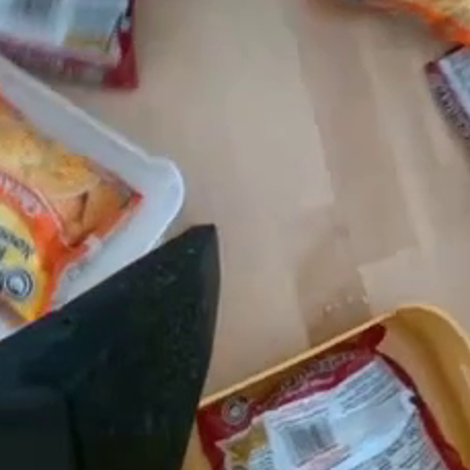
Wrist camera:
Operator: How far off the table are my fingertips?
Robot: ~37.1cm.
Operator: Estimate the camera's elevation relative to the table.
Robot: ~48.0cm.
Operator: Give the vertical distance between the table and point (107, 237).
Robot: ~2.5cm.
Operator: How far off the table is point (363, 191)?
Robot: ~0.0cm.
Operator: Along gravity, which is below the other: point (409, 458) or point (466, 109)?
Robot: Point (466, 109).
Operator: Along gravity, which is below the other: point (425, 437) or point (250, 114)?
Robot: Point (250, 114).
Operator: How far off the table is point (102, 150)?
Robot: ~4.2cm.
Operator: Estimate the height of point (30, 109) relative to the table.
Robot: ~3.7cm.
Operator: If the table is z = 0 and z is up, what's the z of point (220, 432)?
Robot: ~3.9cm.
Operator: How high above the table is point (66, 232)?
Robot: ~4.5cm.
